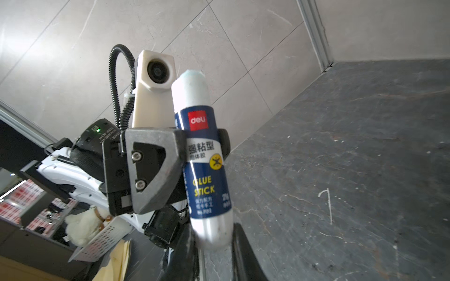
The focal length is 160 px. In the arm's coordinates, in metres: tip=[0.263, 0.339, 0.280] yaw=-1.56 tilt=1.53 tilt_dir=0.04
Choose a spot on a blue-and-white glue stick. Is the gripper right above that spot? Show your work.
Blue-and-white glue stick: pixel (203, 175)
Going straight down, the gripper lands at: (213, 230)
Offset right in the image ≈ 0.016 m (measured in the arm's xy plane; from this camera angle, the point appears left of the landing spot)
Offset up in the image ≈ 0.007 m
Image right, in the arm's axes = (cos(yaw), sin(yaw)) = (cos(-1.56), sin(-1.56)) = (0.011, -1.000)
Image up, in the arm's axes = (-sin(yaw), cos(yaw)) = (1.000, 0.011)
Move = offset right × image right + offset up × image up = 0.016 × (0.011, -1.000) + 0.007 × (1.000, 0.011) = (0.007, -0.016) m
New position = tip + move = (0.263, 0.339) + (0.007, -0.016) = (0.270, 0.323) m
Length of the move = √(0.007² + (-0.016)²) = 0.017 m
Lined up (within 0.02 m)? 0.017 < 0.02, so yes
